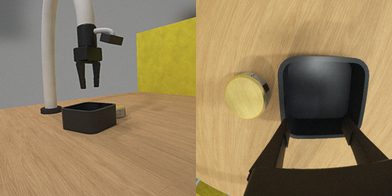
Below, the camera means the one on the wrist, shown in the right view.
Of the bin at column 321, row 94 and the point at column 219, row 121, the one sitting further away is the point at column 219, row 121.
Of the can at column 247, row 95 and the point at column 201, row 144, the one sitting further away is the point at column 201, row 144.
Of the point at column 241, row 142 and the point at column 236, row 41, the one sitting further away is the point at column 241, row 142.
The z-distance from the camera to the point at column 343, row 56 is 215mm.
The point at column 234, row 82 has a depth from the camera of 209mm.
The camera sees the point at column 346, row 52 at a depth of 212mm.
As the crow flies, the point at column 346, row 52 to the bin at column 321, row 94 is 90mm.
